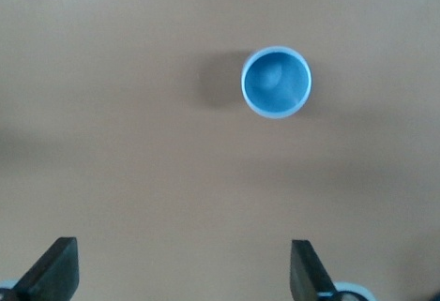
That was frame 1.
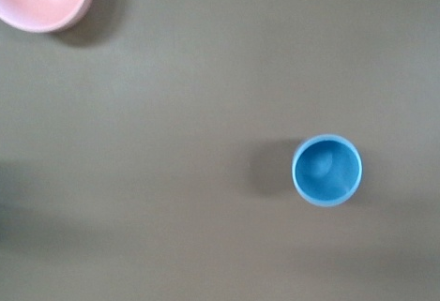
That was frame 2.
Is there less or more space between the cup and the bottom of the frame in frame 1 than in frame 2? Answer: more
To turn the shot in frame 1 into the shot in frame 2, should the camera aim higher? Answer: yes
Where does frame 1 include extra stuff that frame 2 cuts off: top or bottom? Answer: bottom
